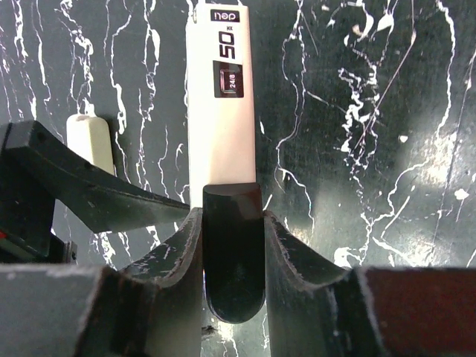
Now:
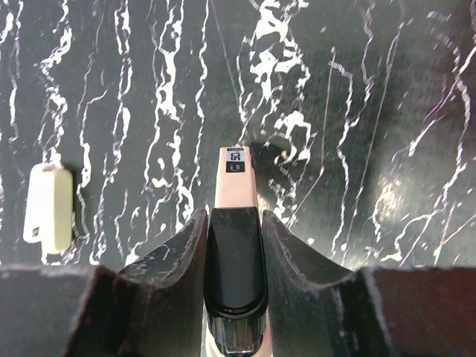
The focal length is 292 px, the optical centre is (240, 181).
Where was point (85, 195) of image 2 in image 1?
[124, 142]
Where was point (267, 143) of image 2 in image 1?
[332, 21]
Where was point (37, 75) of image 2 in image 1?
[59, 20]
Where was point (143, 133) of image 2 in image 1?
[177, 53]
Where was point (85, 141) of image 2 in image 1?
[115, 82]
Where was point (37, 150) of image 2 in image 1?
[71, 105]
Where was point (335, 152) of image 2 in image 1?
[433, 5]
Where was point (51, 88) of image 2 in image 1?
[74, 31]
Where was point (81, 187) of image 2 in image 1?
[119, 135]
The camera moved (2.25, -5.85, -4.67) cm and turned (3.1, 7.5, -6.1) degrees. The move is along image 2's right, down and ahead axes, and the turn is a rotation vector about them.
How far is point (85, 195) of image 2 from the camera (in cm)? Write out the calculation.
Same point in image 1: (124, 142)
Lens distortion: small
Without the rotation = (124, 142) rotated by (-3.1, -7.5, 6.1) degrees = (83, 141)
Disparity in y = 141 - 195 = -54 px
Pixels from centre = 141 - 181 = -40 px
Depth = (focal length * move down - pixels from centre * move ahead) / disparity = (292 * (-5.85) - (-40) * (-4.67)) / (-54) = (-1708.2 - 186.8) / (-54) = -1895 / (-54) = 35.1 cm
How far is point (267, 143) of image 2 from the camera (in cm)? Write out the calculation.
Same point in image 1: (332, 21)
Lens distortion: small
Without the rotation = (332, 21) rotated by (-3.1, -7.5, 6.1) degrees = (304, 54)
Disparity in y = 54 - 143 = -89 px
Pixels from centre = 54 - 181 = -127 px
Depth = (focal length * move down - pixels from centre * move ahead) / disparity = (292 * (-5.85) - (-127) * (-4.67)) / (-89) = (-1708.2 - 593.09) / (-89) = -2301.29 / (-89) = 25.9 cm
